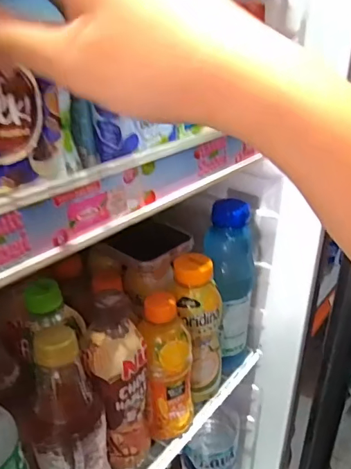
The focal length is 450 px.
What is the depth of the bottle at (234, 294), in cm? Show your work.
Edge pixels: (222, 198), (234, 369)
Real span ≈ 20.4 cm
Apparent span = √((234 - 222)² + (369 - 198)²) = 171 px
Distance = focal length × real span / apparent span = 450 × 20.4 / 171 = 53.7 cm
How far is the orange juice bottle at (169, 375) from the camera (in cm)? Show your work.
Edge pixels: (161, 291), (175, 438)
Real span ≈ 14.9 cm
Apparent span = √((175 - 161)² + (438 - 291)²) = 148 px
Distance = focal length × real span / apparent span = 450 × 14.9 / 148 = 45.3 cm
